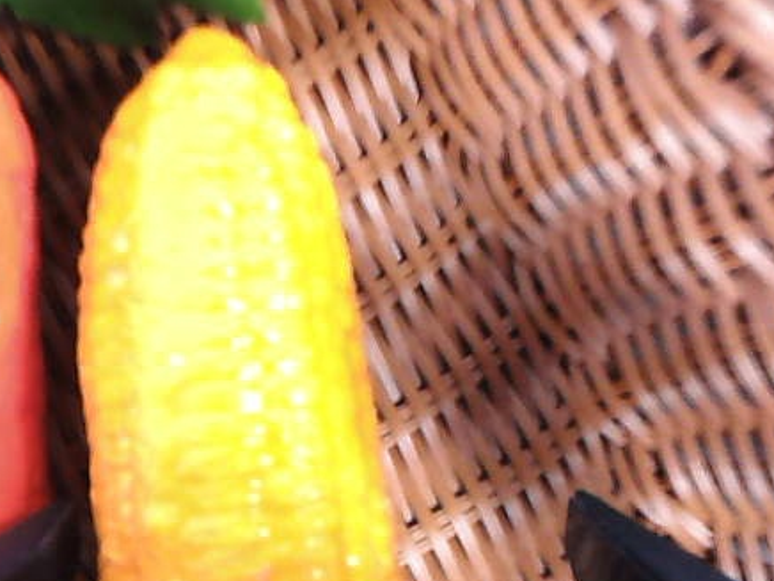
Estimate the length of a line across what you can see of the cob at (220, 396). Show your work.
Real size ≈ 4.4 cm
Opposite edges: (86, 411), (371, 381)
Size in pixels = √((371 − 86)² + (411 − 381)²) = 287 px
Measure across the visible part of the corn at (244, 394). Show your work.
Real size ≈ 4.4 cm
Opposite edges: (85, 412), (369, 381)
Size in pixels = √((369 − 85)² + (412 − 381)²) = 286 px
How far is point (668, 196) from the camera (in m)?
0.130
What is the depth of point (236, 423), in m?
0.111
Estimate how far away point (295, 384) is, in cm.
11.4
